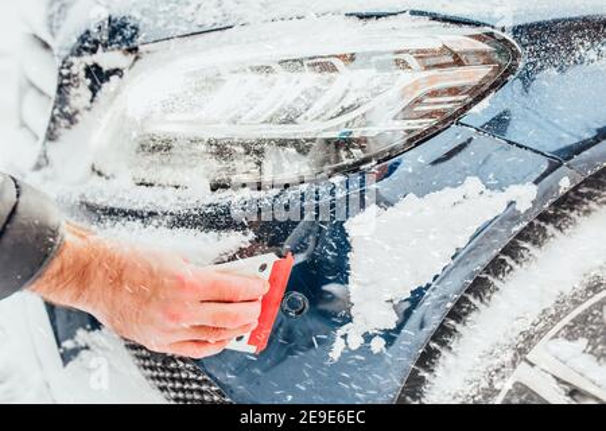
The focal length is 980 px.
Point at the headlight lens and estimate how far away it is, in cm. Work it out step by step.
Position in the image: (295, 101)
Edge pixels: (97, 138), (513, 57)
Size in pixels = √((513 - 97)² + (138 - 57)²) = 424 px
Actual size ≈ 50.0 cm
Distance = focal length · actual size / size in pixels = 980 · 50.0 / 424 = 115.6 cm
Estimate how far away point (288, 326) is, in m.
1.206
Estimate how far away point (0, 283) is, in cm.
119.6
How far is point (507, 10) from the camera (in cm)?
114.4
